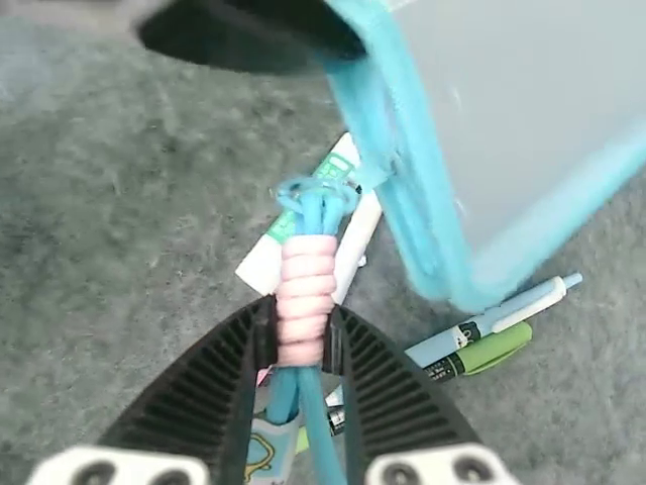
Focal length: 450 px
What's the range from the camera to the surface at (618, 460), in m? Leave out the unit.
0.247
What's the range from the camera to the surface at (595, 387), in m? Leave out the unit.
0.244
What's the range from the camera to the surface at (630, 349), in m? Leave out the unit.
0.248
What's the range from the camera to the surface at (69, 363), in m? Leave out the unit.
0.198
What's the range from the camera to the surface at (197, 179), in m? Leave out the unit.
0.205
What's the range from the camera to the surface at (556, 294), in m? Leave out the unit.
0.232
